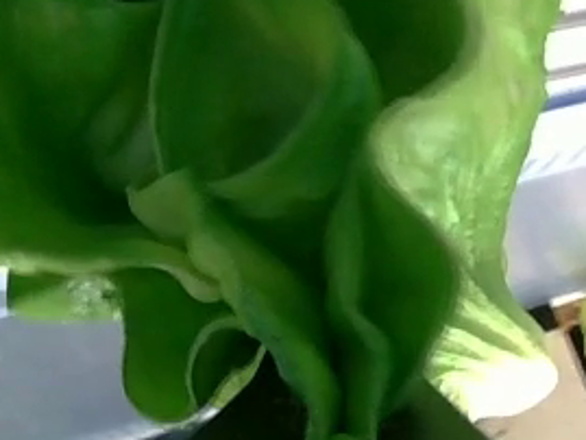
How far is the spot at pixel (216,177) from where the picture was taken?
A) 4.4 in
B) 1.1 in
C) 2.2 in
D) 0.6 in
A) 4.4 in
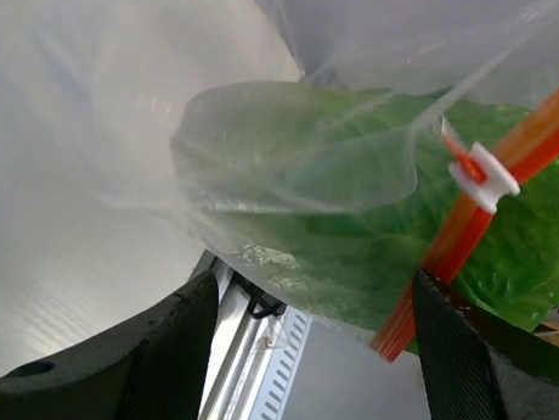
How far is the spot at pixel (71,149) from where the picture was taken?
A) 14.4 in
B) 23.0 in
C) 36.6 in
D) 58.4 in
A) 14.4 in
